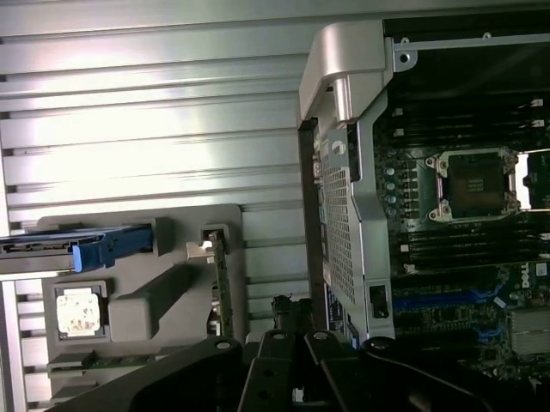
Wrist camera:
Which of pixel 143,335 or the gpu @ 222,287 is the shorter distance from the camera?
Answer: Pixel 143,335 is nearer the lens.
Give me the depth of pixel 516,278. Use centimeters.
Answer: Around 35.5 cm.
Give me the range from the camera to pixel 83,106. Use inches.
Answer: Roughly 14.3 in.
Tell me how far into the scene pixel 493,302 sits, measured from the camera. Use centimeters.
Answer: Its depth is about 35.4 cm.
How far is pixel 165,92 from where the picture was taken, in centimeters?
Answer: Pixel 165,92 sits about 36.3 cm away.
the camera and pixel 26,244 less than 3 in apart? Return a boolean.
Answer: false
